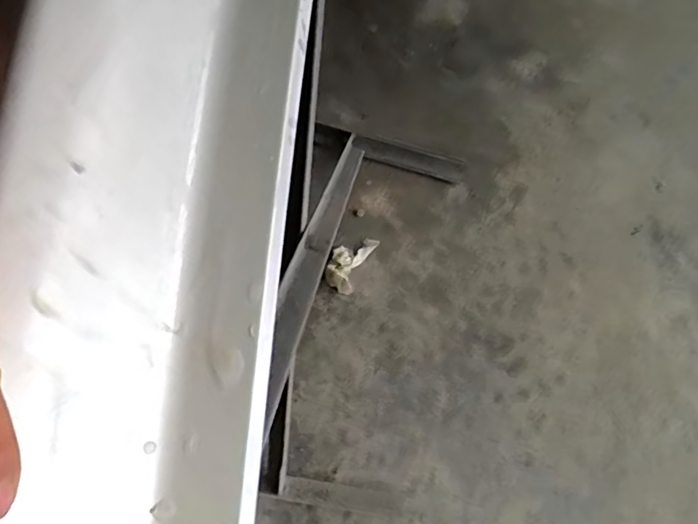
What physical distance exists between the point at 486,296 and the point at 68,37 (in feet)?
4.079

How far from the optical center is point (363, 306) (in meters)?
1.339

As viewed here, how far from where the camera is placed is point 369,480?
47.80 inches

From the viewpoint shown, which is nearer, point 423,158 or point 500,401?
point 500,401

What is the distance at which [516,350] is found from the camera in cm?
128.5

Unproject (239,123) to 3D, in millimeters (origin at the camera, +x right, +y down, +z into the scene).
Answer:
(-47, -60, 228)

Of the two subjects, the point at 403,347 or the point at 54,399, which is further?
the point at 403,347

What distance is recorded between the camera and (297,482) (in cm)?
120.4

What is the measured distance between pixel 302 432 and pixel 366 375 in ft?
0.675

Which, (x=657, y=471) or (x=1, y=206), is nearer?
(x=1, y=206)

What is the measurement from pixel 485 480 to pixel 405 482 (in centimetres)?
18.6

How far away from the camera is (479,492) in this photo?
121.8cm

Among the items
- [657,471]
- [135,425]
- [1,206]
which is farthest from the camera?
[657,471]

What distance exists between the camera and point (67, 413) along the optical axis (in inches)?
7.04

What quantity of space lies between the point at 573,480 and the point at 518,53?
1.067 m

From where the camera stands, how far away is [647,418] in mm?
1260

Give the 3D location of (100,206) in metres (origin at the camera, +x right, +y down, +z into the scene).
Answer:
(-0.089, -0.020, 0.189)

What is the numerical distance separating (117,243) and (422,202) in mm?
1263

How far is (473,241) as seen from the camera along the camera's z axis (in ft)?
4.566

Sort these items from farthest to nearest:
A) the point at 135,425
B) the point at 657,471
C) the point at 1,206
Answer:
the point at 657,471 → the point at 135,425 → the point at 1,206

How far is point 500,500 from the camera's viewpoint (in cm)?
121.9

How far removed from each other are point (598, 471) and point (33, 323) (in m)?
1.360

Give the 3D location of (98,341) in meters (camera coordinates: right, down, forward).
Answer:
(-0.089, 0.028, 0.188)
